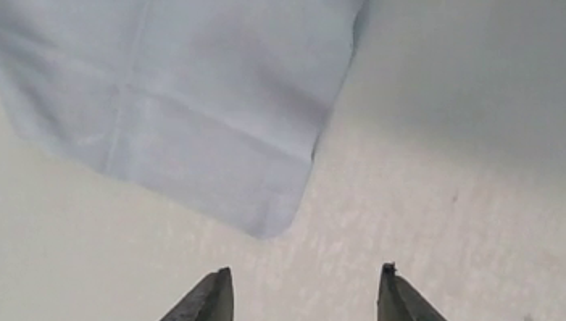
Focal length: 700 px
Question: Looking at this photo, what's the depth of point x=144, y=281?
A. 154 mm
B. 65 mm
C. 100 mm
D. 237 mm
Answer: D

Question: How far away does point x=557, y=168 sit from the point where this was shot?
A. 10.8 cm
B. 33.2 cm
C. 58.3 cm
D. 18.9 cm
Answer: D

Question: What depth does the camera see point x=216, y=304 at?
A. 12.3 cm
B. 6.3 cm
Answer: A

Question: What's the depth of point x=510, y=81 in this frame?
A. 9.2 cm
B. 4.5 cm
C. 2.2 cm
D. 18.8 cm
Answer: D

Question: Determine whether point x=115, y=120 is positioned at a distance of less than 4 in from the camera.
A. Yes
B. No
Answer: B

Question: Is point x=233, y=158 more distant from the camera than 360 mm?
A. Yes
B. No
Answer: B

